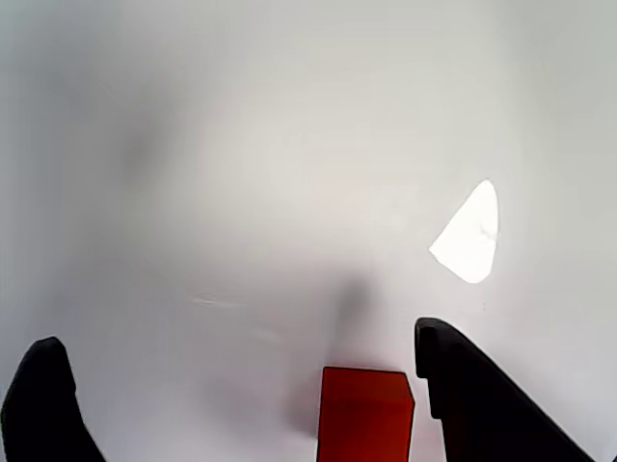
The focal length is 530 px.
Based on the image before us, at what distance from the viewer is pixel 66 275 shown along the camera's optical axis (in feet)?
0.42

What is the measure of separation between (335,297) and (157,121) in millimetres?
66

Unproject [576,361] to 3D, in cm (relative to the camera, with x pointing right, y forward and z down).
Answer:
(6.9, 14.0, 4.0)

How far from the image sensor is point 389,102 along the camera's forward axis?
5.29 inches

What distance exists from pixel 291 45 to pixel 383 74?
2.5 centimetres

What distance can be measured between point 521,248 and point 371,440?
0.07 metres

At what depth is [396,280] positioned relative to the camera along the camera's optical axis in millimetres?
136

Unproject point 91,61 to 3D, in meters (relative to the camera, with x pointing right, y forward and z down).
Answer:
(-0.073, 0.127, -0.048)

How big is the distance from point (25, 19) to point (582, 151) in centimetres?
17.6

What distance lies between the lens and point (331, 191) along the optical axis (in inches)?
5.28

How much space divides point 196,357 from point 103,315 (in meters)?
0.03

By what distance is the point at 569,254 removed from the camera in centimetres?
13.9

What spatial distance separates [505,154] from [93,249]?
0.378 ft

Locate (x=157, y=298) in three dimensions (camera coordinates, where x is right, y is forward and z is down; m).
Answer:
(-0.050, 0.132, 0.019)

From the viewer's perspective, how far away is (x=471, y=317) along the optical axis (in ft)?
0.45

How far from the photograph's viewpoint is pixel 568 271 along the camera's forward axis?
13.9cm

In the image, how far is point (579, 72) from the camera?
134mm

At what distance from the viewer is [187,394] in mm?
134
